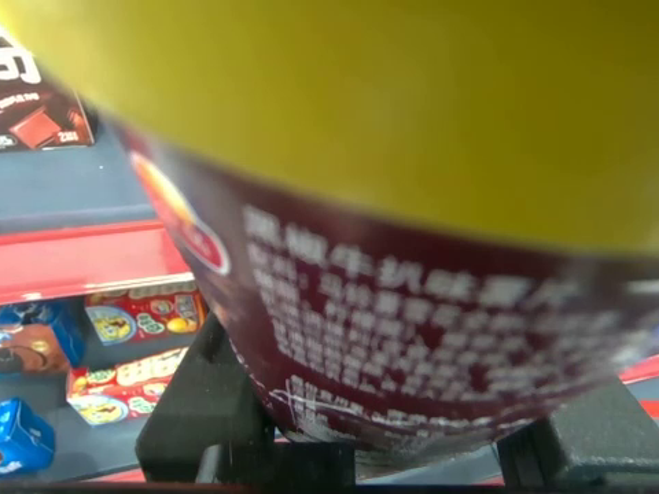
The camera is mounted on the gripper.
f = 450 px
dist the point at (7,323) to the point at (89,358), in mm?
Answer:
110 mm
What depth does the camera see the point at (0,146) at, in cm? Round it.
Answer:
29 cm
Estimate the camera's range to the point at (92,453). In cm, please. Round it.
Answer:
55 cm
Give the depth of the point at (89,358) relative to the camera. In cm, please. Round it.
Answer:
60 cm
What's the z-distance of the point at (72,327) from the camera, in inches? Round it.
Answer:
22 in
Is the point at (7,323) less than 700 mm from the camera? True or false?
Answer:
True
